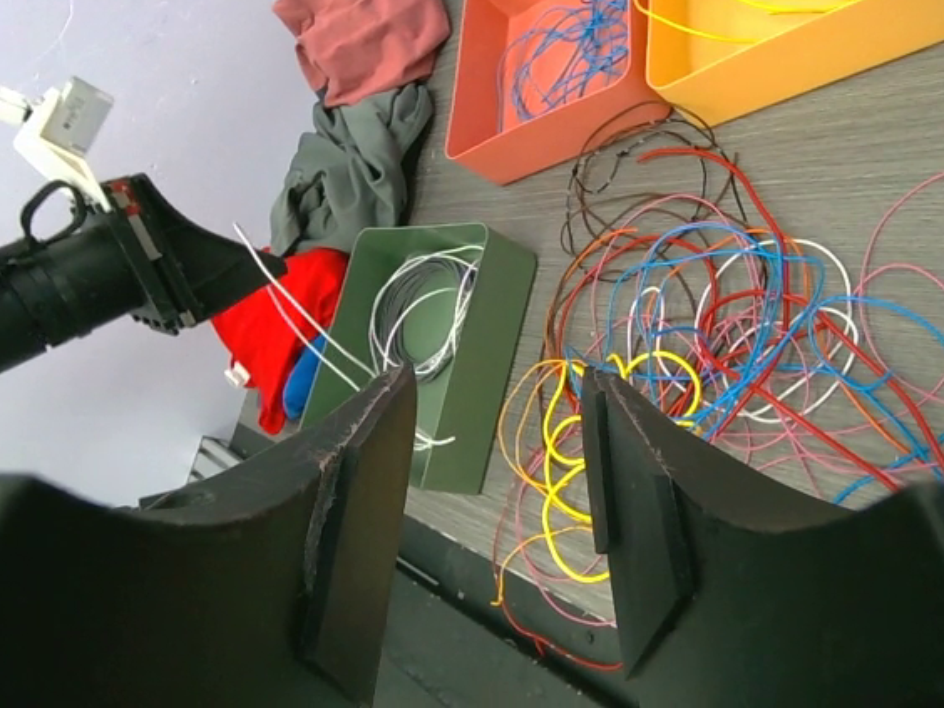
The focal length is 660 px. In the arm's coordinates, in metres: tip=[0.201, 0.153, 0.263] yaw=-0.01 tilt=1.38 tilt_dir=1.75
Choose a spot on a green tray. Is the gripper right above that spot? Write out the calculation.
Green tray: at (459, 405)
Where the gripper would land: (860, 504)
Offset right in the picture ≈ -0.237 m
Offset up in the picture ≈ 0.085 m
Picture right, in the arm's axes = (cos(yaw), sin(yaw)) = (cos(-0.01), sin(-0.01)) = (1.000, -0.010)
Picture up, in the arm's axes = (-sin(yaw), cos(yaw)) = (0.010, 1.000)
Move = offset right * picture right + offset up * picture up = -0.237 * (1.000, -0.010) + 0.085 * (0.010, 1.000) = (-0.236, 0.087) m
Goal = tip + move = (0.201, 0.153) + (-0.236, 0.087) = (-0.035, 0.240) m
Length of the move = sqrt((-0.236)^2 + 0.087^2) = 0.252 m
Lined up (within 0.02 m)? 0.252 >= 0.02, so no
